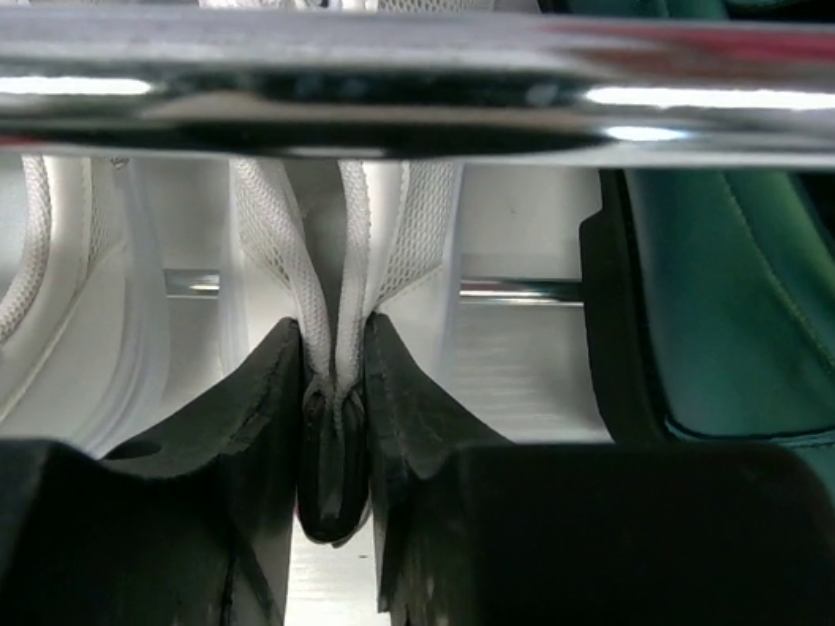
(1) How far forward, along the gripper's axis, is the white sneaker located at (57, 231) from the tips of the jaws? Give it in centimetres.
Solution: 0.5
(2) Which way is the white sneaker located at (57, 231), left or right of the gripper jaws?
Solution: left
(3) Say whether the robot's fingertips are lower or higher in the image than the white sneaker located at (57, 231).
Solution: lower
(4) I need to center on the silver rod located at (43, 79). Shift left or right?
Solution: left
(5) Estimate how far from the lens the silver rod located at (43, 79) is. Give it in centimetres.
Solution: 5.8
